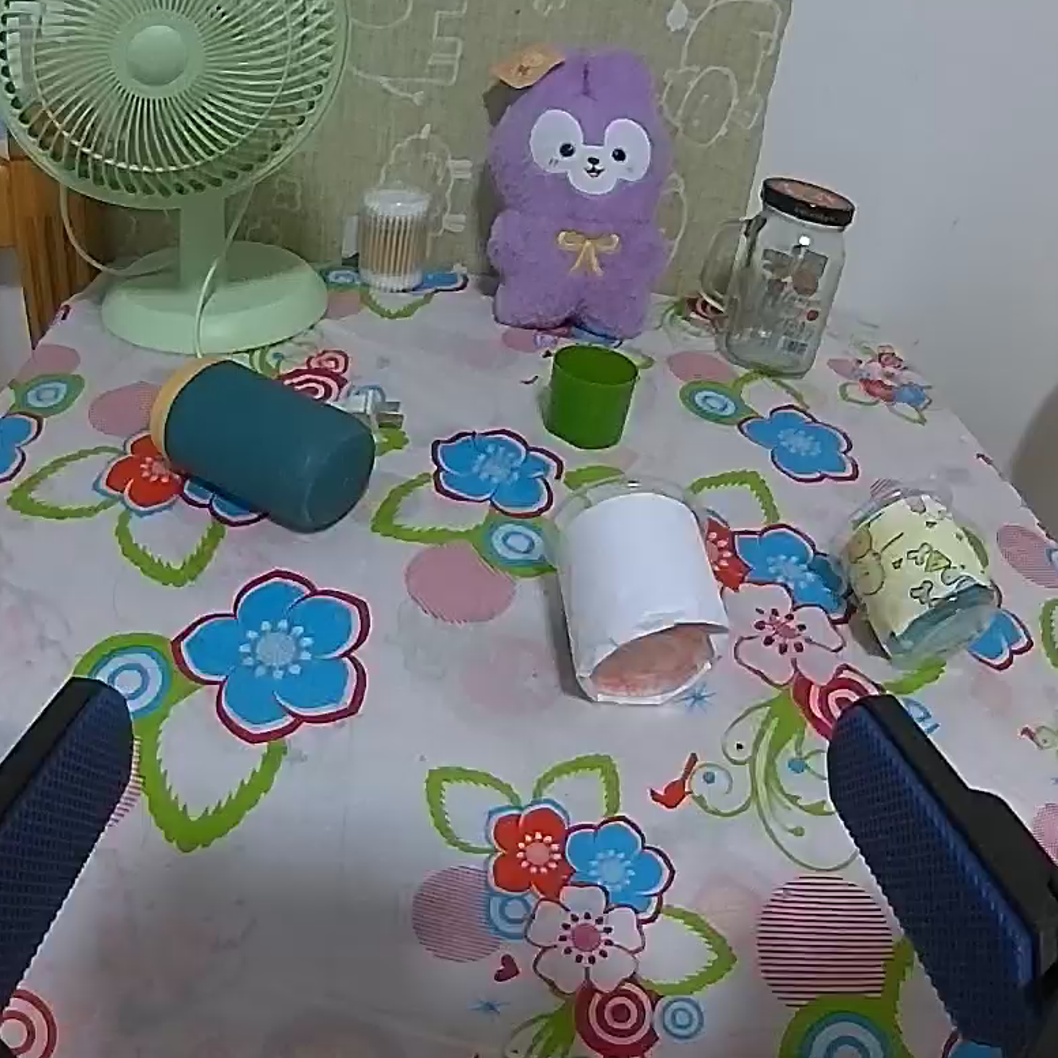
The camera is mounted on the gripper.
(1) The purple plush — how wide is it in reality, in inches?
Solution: 4.9 inches
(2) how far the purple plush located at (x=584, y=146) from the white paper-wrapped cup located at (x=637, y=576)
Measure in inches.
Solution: 15.0 inches
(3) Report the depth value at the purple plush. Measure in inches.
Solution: 23.3 inches
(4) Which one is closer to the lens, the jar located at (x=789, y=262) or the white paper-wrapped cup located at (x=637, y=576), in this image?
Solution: the white paper-wrapped cup
